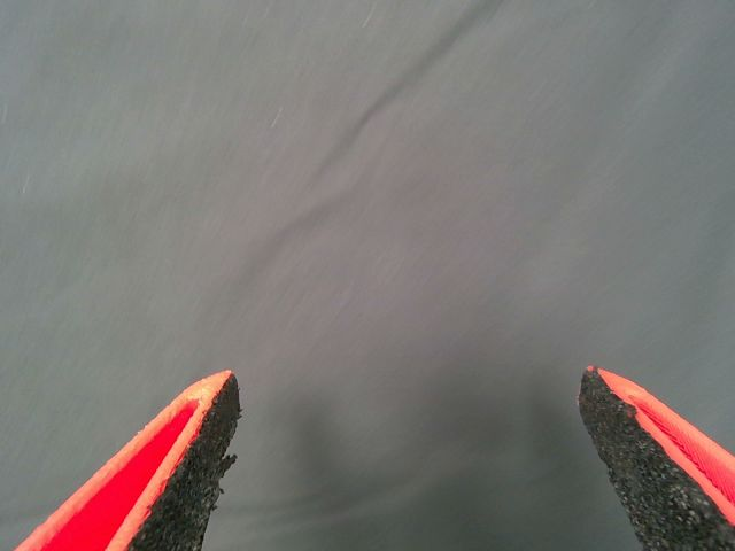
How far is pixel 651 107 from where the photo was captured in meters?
0.153

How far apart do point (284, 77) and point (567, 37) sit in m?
0.100

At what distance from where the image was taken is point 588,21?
0.153 meters

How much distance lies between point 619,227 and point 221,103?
0.144 meters

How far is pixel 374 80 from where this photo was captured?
15.2 cm

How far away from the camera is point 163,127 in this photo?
0.494 ft

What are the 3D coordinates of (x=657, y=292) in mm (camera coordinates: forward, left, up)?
(151, -99, -3)

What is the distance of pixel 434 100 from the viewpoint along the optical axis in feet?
0.499

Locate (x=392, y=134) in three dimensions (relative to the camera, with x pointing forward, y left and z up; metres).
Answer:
(0.152, -0.007, 0.051)

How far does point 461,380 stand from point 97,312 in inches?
4.94

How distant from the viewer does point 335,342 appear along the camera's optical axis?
150 mm

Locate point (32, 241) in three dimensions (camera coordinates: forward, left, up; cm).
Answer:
(14.9, 11.5, 1.4)

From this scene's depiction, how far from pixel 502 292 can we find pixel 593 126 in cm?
6.6

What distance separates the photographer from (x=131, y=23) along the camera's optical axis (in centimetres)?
15.1

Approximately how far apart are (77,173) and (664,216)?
0.203 m

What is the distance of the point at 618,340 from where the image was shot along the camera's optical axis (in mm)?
151

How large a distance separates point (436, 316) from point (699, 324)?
9.2cm

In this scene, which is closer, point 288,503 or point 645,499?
point 645,499

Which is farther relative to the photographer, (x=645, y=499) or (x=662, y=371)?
(x=662, y=371)

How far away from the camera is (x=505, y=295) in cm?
15.1
